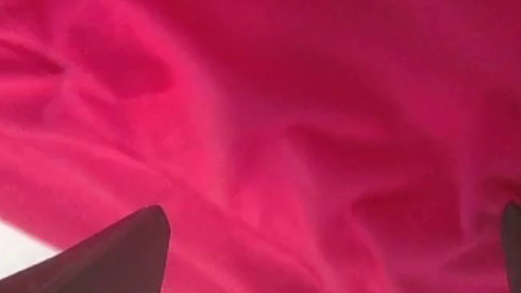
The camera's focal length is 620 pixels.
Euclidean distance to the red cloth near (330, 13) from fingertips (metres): 0.053
